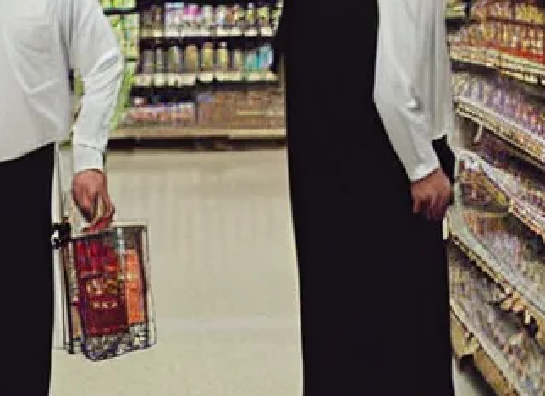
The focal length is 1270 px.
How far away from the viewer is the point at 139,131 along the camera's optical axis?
415 inches

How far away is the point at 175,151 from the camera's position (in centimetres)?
1062

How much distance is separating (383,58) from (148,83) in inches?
301

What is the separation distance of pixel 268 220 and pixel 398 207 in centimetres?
462

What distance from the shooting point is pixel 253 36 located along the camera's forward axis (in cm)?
1076

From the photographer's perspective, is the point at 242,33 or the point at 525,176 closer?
the point at 525,176

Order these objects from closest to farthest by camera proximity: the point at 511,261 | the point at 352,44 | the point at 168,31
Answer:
the point at 352,44, the point at 511,261, the point at 168,31

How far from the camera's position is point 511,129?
13.4 feet

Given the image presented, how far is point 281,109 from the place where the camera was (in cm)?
1073

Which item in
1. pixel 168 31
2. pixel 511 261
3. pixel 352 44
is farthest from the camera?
pixel 168 31

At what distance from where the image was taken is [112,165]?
32.7 feet

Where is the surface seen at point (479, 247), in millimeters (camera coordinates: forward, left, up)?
(4597, -737, -176)

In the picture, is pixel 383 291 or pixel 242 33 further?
pixel 242 33

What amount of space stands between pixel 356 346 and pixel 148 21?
7.71m

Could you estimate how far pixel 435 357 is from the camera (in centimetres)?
332

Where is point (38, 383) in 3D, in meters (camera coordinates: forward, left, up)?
(3.26, 0.60, -0.48)

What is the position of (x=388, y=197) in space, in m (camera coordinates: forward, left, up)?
(3.12, -0.28, 0.00)

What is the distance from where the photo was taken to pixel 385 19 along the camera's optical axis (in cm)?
298

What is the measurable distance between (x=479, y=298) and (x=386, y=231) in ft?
5.42

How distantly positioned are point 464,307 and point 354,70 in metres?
2.04

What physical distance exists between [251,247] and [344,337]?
3824mm

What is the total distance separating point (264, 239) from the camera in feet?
23.7

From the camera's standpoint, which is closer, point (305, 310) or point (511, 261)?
point (305, 310)
